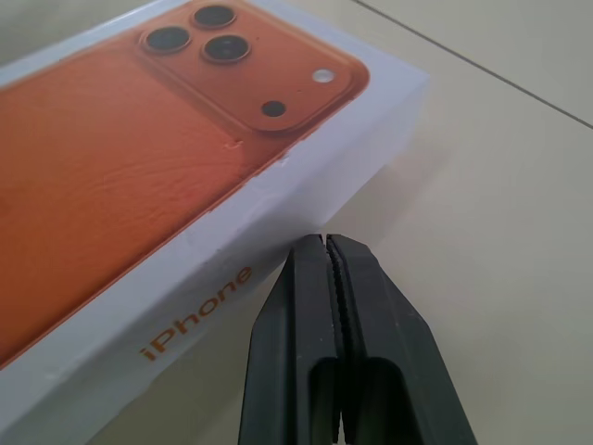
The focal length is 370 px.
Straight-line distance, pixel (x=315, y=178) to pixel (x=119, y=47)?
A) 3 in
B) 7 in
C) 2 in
A
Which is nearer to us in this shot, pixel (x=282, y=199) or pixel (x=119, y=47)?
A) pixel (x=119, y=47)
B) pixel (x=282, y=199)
B
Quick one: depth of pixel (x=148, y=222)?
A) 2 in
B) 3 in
B
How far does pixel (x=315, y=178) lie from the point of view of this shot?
3 in
